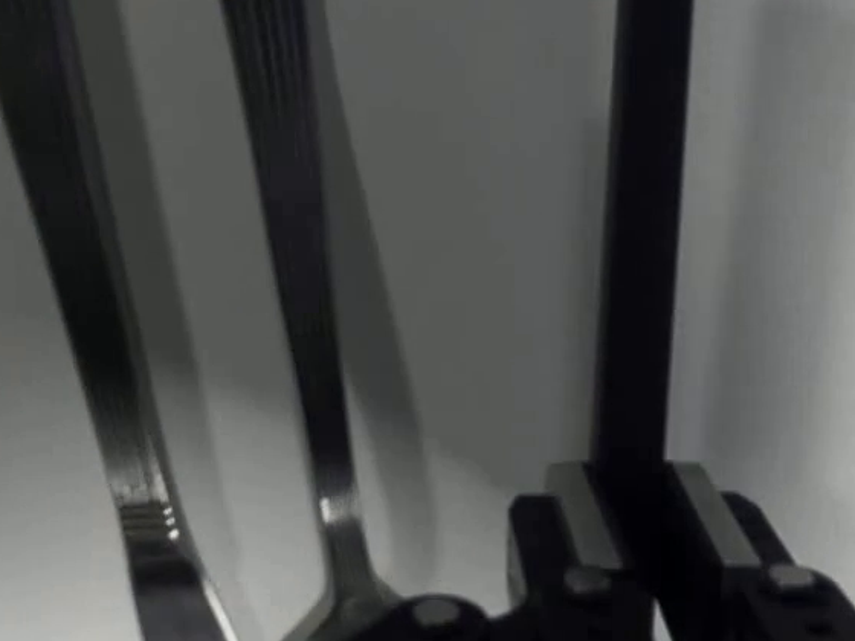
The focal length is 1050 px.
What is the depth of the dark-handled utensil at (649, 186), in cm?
15.6
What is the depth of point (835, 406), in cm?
17.6
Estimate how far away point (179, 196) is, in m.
0.172
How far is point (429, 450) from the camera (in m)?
0.184
